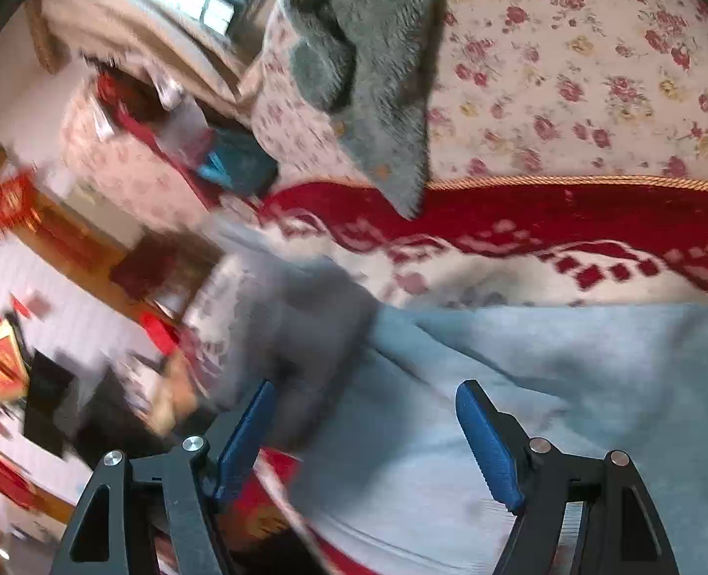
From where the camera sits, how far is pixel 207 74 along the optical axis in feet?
2.165

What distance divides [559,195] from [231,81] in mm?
891

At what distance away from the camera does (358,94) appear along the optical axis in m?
0.390

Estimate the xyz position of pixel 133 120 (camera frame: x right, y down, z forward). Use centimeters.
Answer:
(-81.8, -63.1, 76.7)

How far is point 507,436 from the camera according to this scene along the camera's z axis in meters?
0.073

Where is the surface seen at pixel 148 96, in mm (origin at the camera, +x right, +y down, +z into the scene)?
(-807, -759, 798)

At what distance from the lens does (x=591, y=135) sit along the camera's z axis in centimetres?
21.0

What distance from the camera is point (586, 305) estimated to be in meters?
0.199

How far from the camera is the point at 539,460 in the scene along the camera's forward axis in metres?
0.060

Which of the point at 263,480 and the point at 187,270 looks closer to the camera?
the point at 263,480

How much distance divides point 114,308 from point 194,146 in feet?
4.127

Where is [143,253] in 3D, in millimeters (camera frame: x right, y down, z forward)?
(-1062, -186, 1250)

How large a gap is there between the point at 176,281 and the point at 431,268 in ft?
4.500

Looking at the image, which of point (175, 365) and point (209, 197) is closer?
point (209, 197)

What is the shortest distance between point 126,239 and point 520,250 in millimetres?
1947

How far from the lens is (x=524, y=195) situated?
0.309 meters

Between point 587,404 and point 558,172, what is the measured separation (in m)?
0.258

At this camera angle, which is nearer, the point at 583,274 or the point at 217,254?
the point at 583,274

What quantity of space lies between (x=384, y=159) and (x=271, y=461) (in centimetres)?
48.7

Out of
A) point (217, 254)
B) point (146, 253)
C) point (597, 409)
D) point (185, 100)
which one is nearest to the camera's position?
point (597, 409)

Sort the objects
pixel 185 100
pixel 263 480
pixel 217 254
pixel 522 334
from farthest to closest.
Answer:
pixel 217 254
pixel 185 100
pixel 263 480
pixel 522 334

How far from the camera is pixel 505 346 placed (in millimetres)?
180

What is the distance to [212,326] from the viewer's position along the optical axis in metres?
0.584
